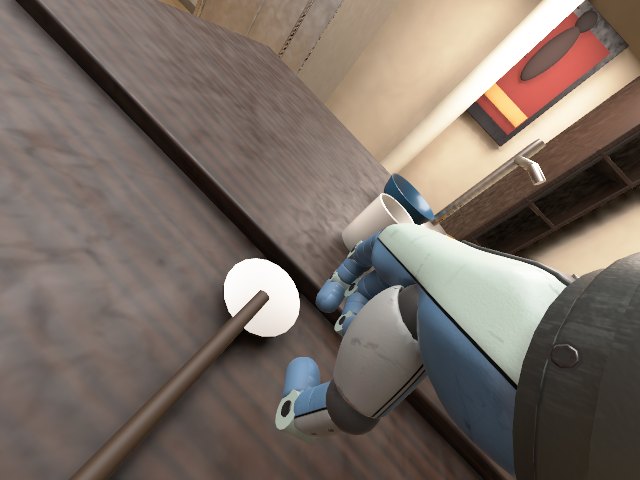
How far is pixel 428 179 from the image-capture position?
303.9 centimetres

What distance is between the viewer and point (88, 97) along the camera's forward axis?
1.088 feet

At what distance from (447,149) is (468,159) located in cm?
23.6

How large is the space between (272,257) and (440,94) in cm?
304.2

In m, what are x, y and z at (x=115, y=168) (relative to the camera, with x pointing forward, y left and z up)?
(0.296, 0.224, 0.078)

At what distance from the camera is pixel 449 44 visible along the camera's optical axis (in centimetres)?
252.3

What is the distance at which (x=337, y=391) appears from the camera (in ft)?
0.28

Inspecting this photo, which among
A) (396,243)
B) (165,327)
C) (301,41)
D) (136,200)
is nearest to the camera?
(396,243)

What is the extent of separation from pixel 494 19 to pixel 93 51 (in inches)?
125.04

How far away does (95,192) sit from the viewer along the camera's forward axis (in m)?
0.27

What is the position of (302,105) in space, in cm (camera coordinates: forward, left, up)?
(77.7, 5.0, 38.7)

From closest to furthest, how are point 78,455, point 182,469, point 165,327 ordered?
point 78,455 → point 182,469 → point 165,327

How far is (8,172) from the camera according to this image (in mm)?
228

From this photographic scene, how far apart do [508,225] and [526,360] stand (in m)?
2.91

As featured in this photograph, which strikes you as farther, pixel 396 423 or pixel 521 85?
pixel 521 85

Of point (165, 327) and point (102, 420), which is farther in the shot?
point (165, 327)

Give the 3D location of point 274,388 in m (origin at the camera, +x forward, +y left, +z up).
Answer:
(0.263, 0.044, -0.144)

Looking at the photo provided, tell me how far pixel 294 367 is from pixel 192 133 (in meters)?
0.36

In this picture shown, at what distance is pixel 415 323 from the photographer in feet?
0.23

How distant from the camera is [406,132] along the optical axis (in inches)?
115.68

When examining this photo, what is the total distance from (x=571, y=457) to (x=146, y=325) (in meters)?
0.26

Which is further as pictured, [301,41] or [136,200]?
[301,41]

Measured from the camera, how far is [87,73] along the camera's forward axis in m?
0.35
